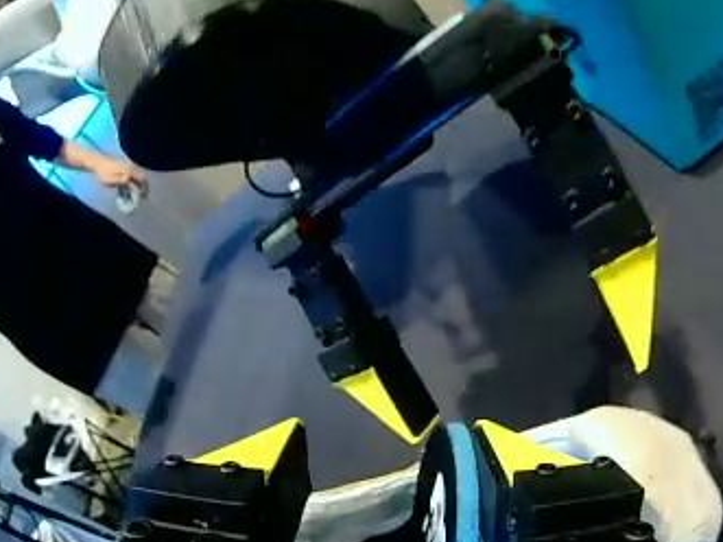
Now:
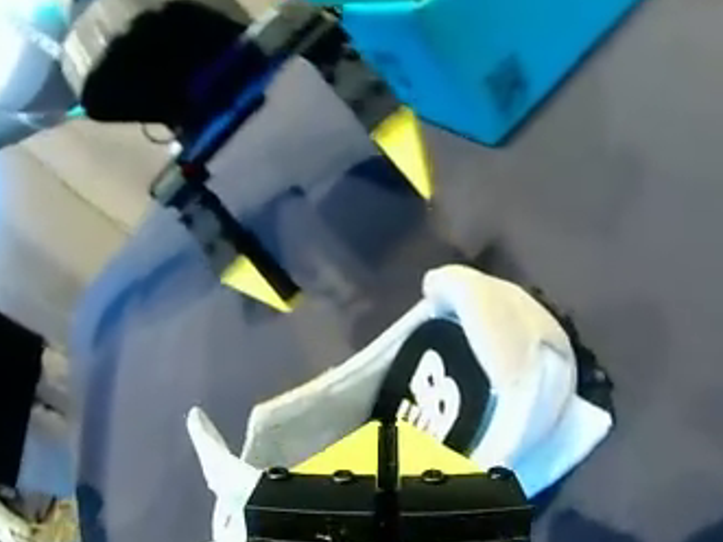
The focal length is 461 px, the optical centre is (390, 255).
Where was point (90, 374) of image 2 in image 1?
[189, 313]
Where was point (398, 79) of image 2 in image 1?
[581, 64]
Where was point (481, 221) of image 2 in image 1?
hidden
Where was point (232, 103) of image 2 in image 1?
moved
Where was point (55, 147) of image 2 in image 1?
hidden
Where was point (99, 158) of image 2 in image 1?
hidden
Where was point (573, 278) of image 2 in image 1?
out of view
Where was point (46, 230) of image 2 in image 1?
hidden
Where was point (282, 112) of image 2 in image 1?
hidden
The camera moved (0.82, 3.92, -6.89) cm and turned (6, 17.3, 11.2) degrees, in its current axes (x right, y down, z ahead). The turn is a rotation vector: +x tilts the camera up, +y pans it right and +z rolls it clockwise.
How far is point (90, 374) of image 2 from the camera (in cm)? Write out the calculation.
Match in image 1: (189, 313)
Lens distortion: too large to triangulate
Estimated depth ≈ 58.8 cm
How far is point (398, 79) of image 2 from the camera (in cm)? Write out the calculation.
Match in image 1: (581, 64)
Lens distortion: too large to triangulate
Estimated depth ≈ 41.1 cm
